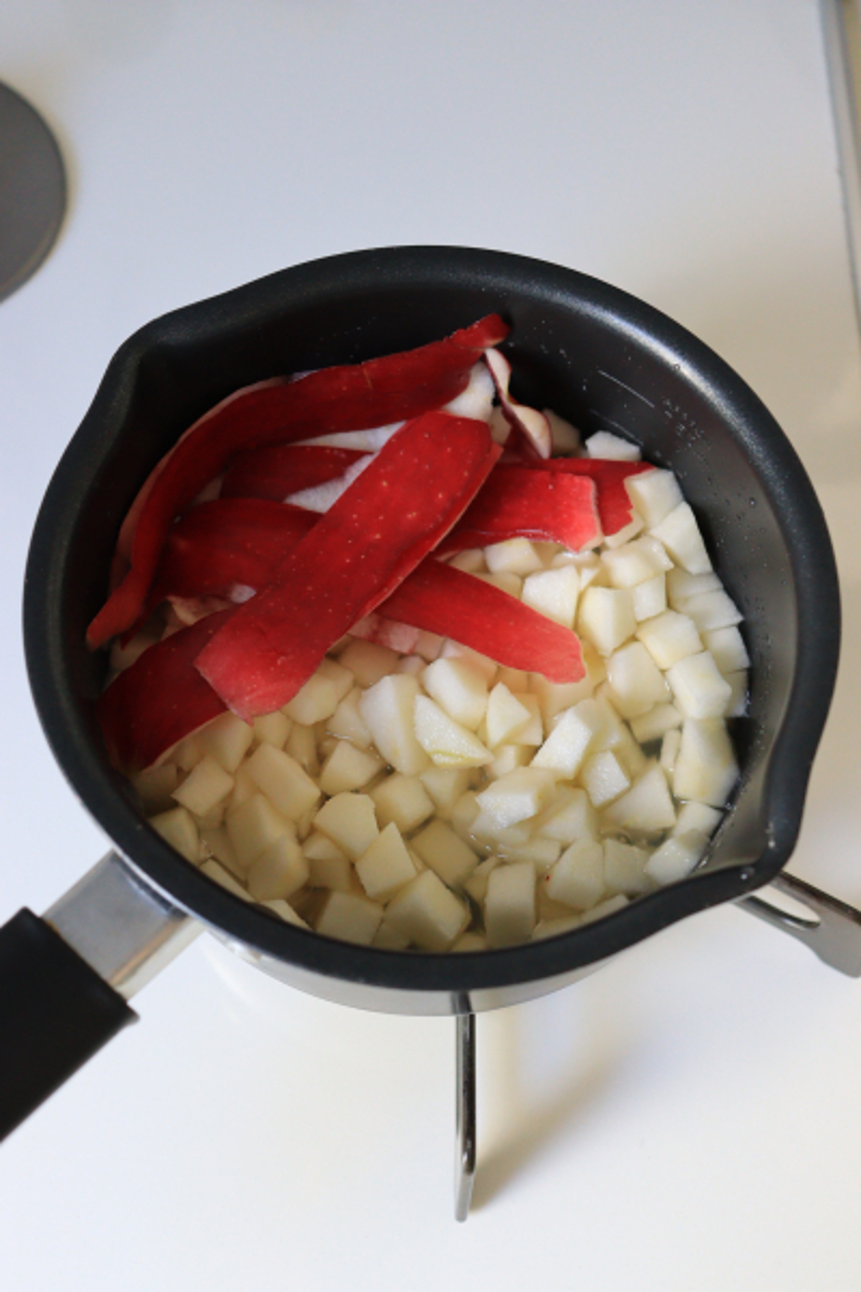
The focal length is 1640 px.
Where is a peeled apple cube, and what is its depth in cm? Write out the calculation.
Location: (394, 722)
Edge pixels: (384, 679), (407, 774)
Size in the image = sqrt((407 - 384)**2 + (774 - 679)**2) = 98 px
Actual size ~ 2.0 cm
Depth = focal length * actual size / size in the image = 1640 * 2.0 / 98 = 33.5 cm
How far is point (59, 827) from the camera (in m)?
0.37
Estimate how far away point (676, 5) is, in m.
0.46
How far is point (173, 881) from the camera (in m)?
0.28
